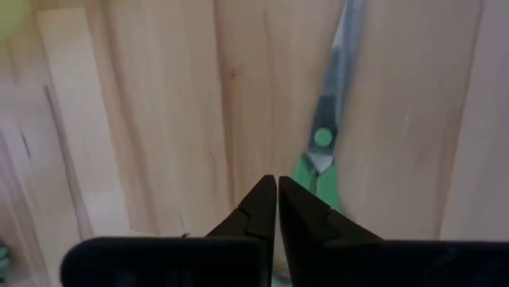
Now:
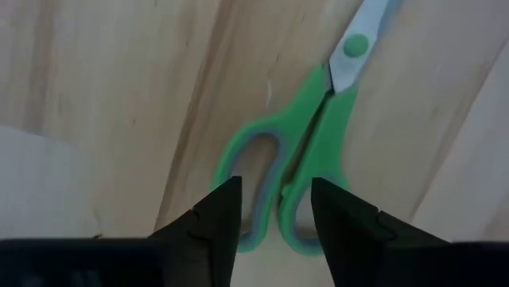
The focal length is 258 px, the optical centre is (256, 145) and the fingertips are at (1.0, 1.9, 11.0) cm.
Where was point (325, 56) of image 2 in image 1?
[304, 151]
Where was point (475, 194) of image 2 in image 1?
out of view
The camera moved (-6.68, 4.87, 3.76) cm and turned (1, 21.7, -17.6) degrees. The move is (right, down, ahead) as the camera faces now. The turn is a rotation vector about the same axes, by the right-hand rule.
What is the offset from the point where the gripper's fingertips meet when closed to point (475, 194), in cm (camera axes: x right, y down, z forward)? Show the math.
Match in image 1: out of view, so can't triangulate
Estimated depth: about 17.0 cm
Right of the camera: about 14.7 cm
Down from the camera: about 3.2 cm
Offset = (right, down, depth) - fingertips = (14.7, 3.2, 17.0) - (1.0, 1.9, 11.0) = (13.7, 1.3, 6.0) cm
Between the fingers? no
